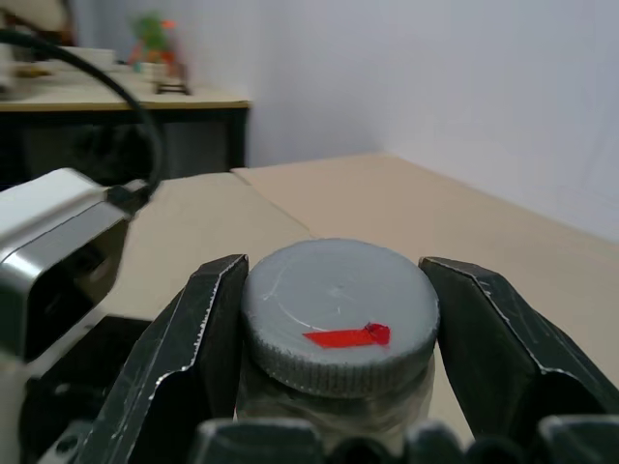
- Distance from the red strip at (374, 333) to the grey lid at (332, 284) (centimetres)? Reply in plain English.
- The distance from the grey lid at (332, 284) to the red strip at (374, 333) is 1.7 cm.
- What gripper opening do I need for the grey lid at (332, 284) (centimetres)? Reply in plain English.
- The real width of the grey lid at (332, 284) is roughly 4.1 cm.
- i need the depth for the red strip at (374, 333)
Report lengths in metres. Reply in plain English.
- From where the picture was taken, the red strip at (374, 333) is about 0.076 m away.
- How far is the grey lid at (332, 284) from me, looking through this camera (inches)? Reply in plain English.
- In camera coordinates, the grey lid at (332, 284) has a depth of 3.5 in.
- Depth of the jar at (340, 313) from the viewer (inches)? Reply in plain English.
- The jar at (340, 313) sits 3.2 in from the camera.
